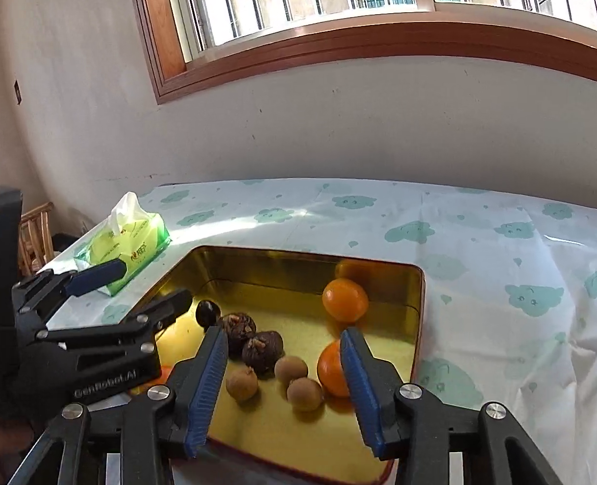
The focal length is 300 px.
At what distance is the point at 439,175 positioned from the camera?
54.9 cm

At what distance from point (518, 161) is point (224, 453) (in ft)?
2.047

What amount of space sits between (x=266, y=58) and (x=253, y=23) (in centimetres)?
33.2

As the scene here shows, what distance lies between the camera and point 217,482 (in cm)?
14.7

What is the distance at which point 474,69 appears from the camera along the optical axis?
40.6cm

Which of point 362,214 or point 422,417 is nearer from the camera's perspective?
point 422,417

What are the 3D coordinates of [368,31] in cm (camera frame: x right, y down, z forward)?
(13.6, -39.5, 45.3)

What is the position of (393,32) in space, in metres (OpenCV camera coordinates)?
(0.178, -0.384, 0.432)

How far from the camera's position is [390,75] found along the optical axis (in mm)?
492

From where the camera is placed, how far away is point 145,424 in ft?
0.190

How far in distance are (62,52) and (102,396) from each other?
5.282 feet

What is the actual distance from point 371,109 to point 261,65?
26.6cm

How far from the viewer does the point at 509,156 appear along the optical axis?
0.452 metres

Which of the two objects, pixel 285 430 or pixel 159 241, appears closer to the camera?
pixel 285 430

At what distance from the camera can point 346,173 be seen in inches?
25.66

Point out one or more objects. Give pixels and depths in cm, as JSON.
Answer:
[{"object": "desk", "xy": [529, 267], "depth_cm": 26.4}, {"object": "tray", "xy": [421, 316], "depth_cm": 18.5}]

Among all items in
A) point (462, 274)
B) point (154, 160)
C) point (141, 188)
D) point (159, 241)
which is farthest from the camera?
point (141, 188)

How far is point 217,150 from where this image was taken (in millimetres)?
794
